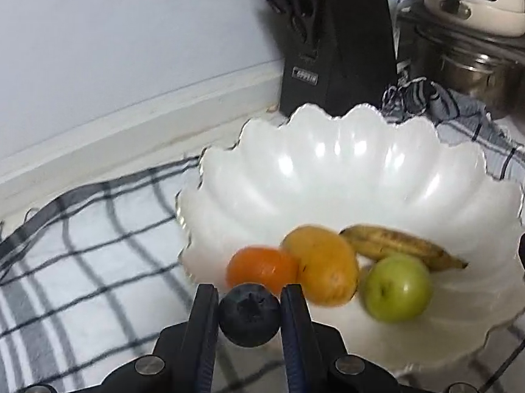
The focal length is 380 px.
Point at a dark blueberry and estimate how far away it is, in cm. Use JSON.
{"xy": [248, 313], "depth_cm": 11.5}
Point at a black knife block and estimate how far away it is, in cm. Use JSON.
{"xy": [334, 30], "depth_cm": 37.6}
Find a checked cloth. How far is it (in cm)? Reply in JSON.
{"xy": [58, 250], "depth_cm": 33.4}
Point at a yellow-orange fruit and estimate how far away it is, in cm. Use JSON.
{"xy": [324, 266], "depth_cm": 25.6}
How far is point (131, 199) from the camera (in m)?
0.38
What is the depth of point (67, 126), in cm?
39.5
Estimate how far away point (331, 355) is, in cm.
8.2
